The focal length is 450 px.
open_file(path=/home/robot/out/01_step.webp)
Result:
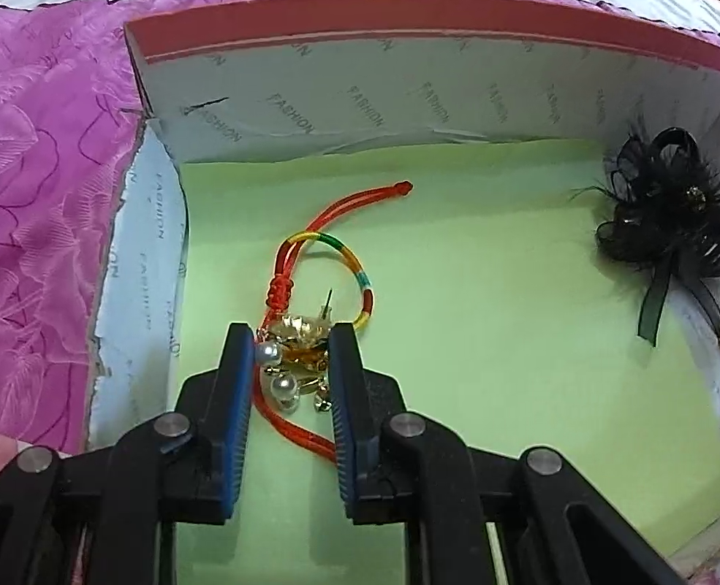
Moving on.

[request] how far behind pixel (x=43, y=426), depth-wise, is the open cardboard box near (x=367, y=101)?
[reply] 0.034m
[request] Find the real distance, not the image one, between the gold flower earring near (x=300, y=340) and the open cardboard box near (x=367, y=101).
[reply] 0.083m
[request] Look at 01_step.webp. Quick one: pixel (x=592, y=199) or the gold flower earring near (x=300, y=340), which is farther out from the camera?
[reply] pixel (x=592, y=199)
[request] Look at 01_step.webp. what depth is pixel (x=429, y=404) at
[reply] 0.135m
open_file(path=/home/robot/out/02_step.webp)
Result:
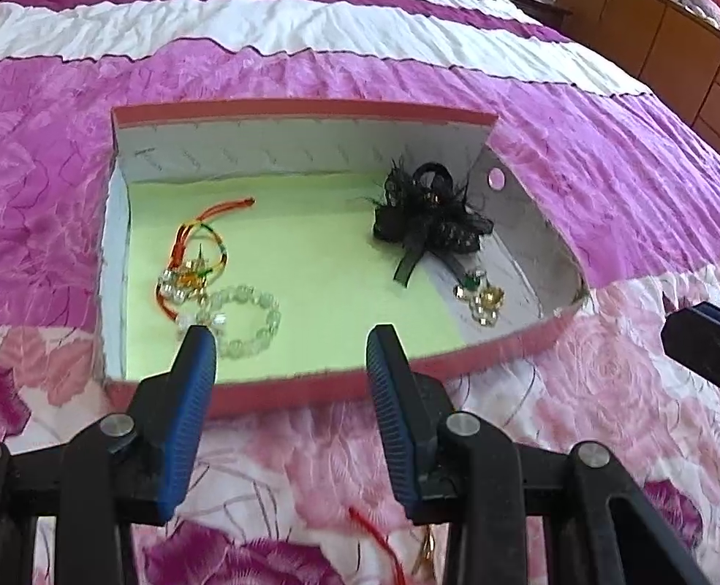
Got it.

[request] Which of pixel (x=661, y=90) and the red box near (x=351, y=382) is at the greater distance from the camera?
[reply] pixel (x=661, y=90)
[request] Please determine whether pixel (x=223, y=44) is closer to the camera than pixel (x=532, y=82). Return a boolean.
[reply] true
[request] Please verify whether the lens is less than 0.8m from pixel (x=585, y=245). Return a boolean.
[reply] true
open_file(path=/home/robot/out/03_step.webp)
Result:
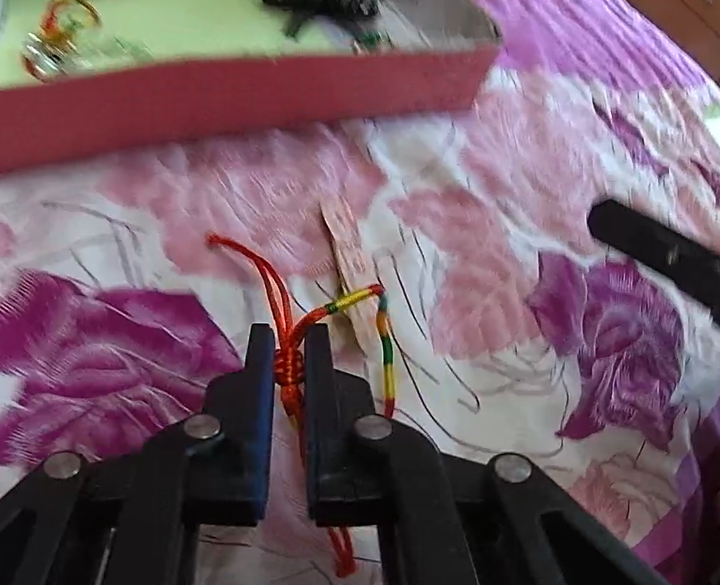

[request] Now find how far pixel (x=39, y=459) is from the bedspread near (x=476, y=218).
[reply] 0.197m
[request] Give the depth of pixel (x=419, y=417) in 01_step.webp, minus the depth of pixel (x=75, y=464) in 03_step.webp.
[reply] 0.024m
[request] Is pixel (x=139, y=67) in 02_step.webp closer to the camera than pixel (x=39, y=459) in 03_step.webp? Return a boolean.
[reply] false
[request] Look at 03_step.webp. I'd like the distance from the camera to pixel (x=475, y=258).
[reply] 0.191m
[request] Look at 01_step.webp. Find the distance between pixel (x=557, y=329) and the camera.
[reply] 0.152m
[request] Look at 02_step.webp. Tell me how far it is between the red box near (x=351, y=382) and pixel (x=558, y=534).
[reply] 0.148m
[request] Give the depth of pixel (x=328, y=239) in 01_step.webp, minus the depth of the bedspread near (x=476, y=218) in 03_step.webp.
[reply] -0.047m
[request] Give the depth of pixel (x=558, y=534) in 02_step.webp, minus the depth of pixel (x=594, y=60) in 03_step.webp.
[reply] -0.335m
